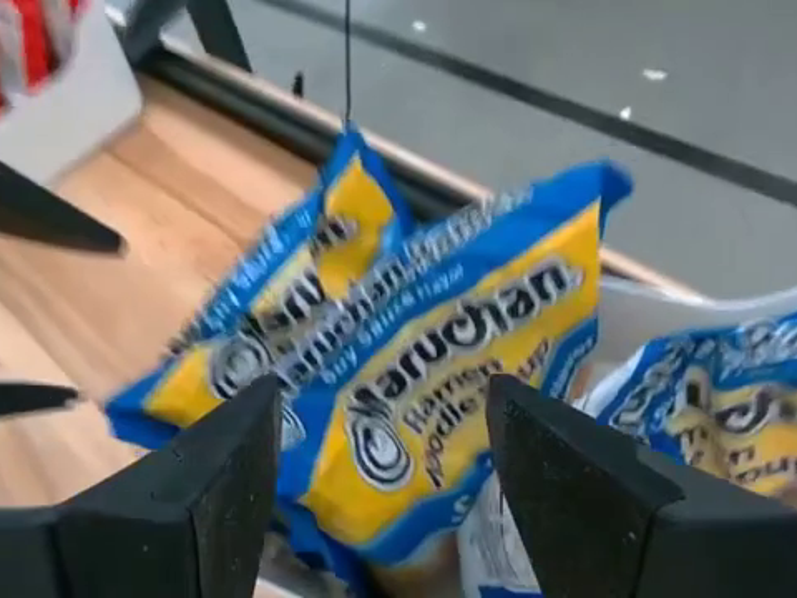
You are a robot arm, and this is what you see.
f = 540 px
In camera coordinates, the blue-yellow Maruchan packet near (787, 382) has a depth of 16.9 cm.
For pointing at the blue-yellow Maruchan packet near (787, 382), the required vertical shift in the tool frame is down.
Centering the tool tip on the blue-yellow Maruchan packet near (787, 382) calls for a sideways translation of 13.0 cm right.
